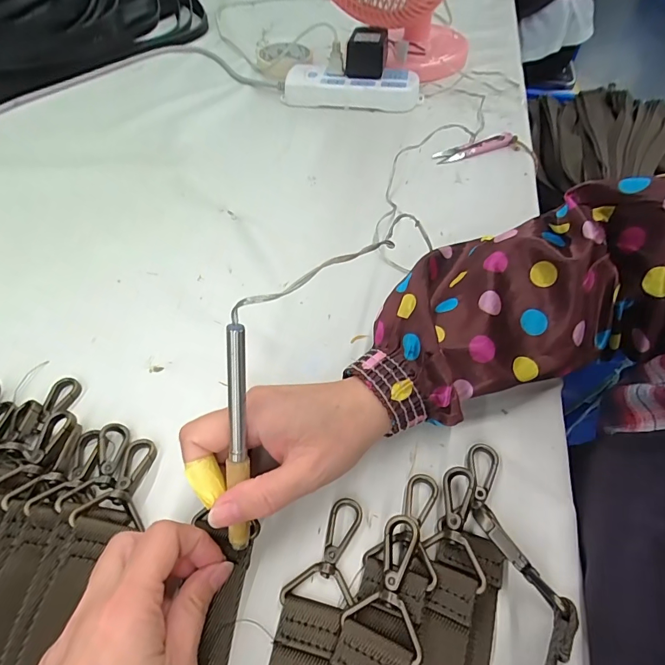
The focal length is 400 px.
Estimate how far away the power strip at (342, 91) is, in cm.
57.0
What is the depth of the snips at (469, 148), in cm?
48.3
